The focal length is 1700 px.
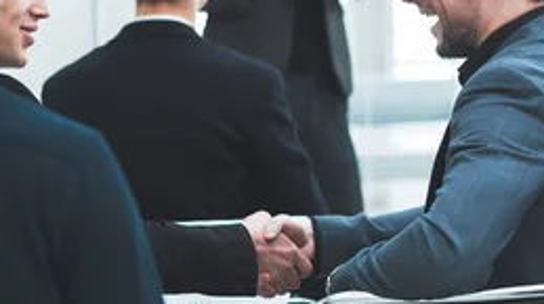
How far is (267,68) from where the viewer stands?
294 cm

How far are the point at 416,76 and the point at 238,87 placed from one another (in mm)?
3035

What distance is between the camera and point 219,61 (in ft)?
9.64

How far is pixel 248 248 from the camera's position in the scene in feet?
8.88

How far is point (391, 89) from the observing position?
589 centimetres

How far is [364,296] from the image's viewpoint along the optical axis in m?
2.13

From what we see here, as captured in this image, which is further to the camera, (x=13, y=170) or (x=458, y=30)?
(x=458, y=30)

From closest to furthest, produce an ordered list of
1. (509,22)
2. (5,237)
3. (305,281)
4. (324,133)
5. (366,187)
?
(5,237) < (509,22) < (305,281) < (324,133) < (366,187)

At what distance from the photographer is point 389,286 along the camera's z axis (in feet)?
7.14

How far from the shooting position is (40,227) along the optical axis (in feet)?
4.43

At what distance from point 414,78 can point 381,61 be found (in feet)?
0.44

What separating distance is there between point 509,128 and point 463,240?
181 millimetres

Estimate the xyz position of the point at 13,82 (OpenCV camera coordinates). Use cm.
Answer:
(-37, -10, 247)

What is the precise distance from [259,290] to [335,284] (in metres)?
0.54

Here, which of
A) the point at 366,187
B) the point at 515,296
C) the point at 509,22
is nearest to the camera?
the point at 515,296

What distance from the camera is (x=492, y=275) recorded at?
7.66 feet

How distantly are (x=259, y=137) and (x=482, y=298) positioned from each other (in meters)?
0.91

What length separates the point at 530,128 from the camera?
7.40 ft

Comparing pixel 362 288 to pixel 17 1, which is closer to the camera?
pixel 362 288

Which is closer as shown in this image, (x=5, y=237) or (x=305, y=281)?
(x=5, y=237)

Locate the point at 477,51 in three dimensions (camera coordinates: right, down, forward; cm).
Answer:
(31, -15, 253)

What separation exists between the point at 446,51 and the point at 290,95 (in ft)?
5.88

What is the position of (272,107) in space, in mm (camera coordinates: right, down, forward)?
(0, -76, 2929)
